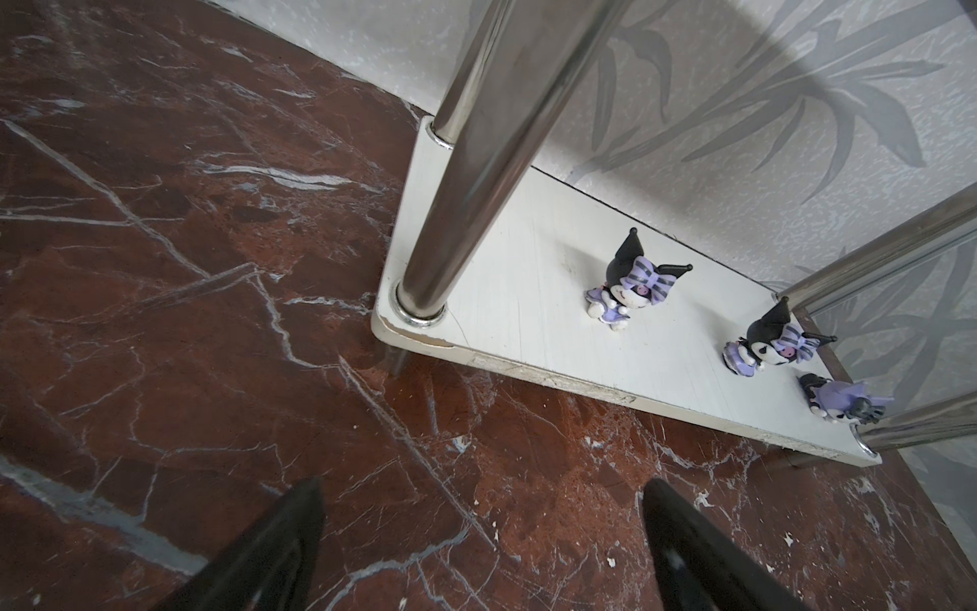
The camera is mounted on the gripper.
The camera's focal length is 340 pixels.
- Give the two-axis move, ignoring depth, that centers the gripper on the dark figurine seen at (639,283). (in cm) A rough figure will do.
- Right by 10 centimetres, up by 0 centimetres.
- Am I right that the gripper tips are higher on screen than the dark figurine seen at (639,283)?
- No.
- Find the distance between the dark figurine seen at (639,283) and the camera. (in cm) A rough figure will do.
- Approximately 21 centimetres.
